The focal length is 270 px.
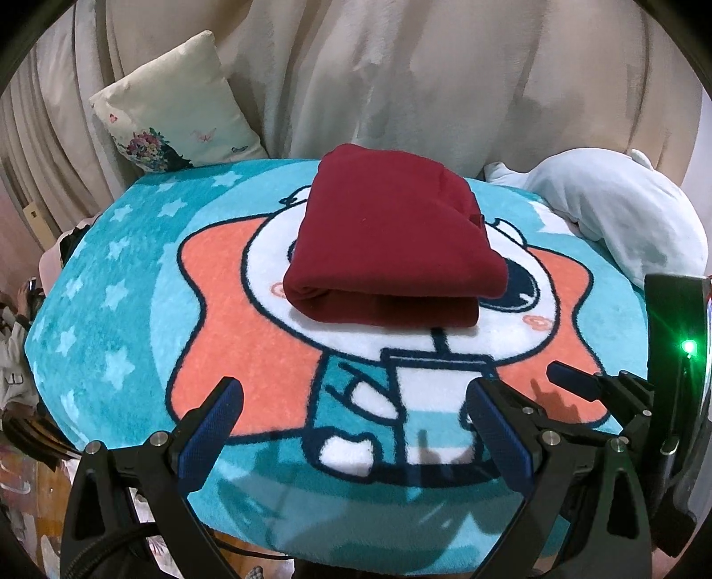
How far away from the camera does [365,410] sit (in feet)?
0.64

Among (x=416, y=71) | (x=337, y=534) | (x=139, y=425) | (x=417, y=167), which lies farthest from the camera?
(x=416, y=71)

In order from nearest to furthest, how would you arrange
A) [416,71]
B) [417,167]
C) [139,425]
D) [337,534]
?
[337,534] < [139,425] < [417,167] < [416,71]

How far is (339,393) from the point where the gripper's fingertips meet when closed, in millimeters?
83

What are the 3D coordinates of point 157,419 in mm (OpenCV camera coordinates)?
(-175, 107, 179)

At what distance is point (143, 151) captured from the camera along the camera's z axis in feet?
1.15

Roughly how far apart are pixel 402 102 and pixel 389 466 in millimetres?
471

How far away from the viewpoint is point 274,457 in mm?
171

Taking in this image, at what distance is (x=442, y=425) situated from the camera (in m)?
0.19

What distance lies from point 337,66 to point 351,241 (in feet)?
1.09

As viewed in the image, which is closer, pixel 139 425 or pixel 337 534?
pixel 337 534

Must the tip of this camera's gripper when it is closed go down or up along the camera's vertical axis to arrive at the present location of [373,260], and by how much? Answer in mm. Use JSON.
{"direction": "up", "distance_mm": 63}

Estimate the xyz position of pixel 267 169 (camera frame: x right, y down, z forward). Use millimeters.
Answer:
(-146, -219, 408)

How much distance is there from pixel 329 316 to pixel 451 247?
0.12 m

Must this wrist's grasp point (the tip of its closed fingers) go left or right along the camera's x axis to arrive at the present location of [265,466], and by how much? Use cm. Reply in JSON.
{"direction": "left", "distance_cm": 6.5}

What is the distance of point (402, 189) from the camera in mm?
237

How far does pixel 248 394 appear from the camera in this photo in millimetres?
199

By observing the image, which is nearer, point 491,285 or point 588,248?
point 491,285

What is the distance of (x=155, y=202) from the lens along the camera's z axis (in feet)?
1.22

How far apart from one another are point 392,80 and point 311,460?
0.48 m

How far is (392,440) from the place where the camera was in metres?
0.18

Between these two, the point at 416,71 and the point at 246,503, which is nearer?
the point at 246,503

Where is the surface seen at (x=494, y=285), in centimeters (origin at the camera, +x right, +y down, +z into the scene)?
(10.3, -1.0, 18.4)

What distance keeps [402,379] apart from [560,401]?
0.518ft

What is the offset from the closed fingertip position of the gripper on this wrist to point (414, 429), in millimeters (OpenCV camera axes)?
(45, 63, 56)

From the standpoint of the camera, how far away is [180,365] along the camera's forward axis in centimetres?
21.1

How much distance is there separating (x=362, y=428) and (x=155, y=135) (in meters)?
0.53
